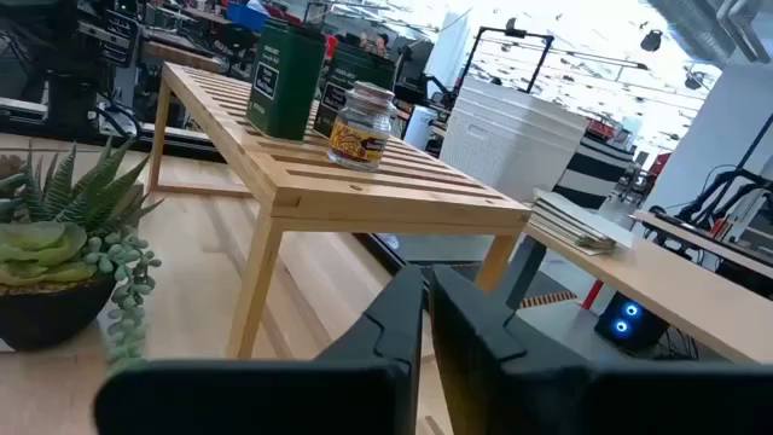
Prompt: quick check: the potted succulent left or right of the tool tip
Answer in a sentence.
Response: To center on the potted succulent, the arm must translate left.

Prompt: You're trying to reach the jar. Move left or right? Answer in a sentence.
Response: To reach the jar, the hand has to go left.

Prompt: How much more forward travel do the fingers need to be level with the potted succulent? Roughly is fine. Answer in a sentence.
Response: The potted succulent lies ahead of the gripper tips, along the gripper axis, by 13 centimetres.

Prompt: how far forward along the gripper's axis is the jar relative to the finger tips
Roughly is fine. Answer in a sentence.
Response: Only counting the approach direction, the jar is forward of the fingertip plane by 19 centimetres.

